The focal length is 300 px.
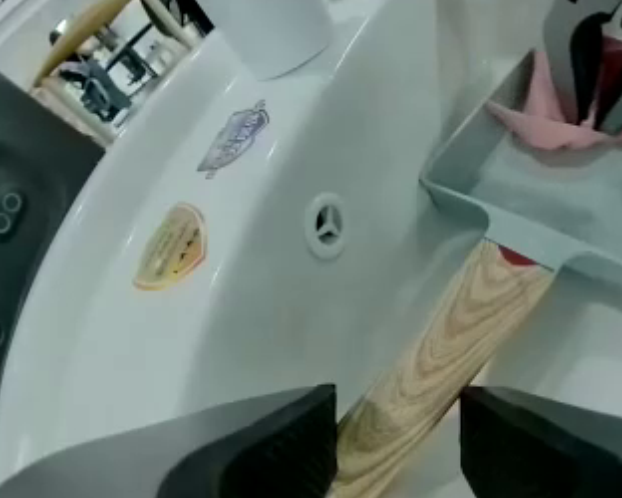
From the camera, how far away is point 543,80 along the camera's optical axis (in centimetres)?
15.9

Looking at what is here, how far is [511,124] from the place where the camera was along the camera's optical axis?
18.8cm

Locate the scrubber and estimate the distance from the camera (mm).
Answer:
(561, 126), 155 mm

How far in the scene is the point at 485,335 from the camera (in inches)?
3.89

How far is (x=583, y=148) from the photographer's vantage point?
0.516 feet

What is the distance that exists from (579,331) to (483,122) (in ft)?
0.547

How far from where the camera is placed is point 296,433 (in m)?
0.079

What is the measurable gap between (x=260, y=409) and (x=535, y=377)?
0.149m

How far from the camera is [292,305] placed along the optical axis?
118mm

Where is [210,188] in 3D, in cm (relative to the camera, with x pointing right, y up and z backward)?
(-4.2, 2.4, -12.6)

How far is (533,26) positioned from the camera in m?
0.189

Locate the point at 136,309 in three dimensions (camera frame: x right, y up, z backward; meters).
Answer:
(-0.069, -0.023, -0.117)

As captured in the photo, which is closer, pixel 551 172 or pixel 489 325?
pixel 489 325

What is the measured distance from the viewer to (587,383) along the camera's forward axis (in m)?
0.113

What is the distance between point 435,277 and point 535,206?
85mm

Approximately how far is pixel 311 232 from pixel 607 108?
21.4cm

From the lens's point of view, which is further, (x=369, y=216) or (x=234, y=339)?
(x=369, y=216)
